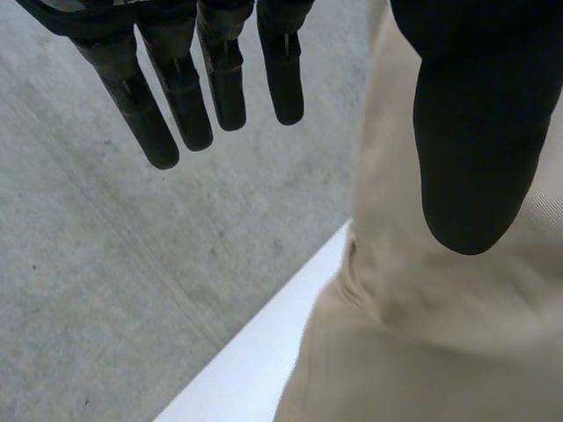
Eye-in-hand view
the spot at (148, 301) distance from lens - 606 mm
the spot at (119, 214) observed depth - 607 mm
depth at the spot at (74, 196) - 580 mm
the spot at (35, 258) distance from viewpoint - 543 mm
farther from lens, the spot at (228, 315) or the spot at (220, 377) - the spot at (228, 315)
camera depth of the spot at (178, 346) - 616 mm
